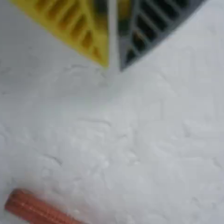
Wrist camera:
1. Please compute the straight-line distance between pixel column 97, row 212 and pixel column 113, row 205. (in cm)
1.2 centimeters
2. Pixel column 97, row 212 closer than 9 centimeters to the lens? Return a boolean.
False
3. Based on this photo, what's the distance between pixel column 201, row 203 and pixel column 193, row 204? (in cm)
0.5 centimeters
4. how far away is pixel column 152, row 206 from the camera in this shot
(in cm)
13.9 centimeters
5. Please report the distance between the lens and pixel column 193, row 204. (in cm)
13.8 centimeters
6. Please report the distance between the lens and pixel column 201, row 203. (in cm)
13.8 centimeters
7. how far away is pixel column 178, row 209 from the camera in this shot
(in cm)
13.8 centimeters
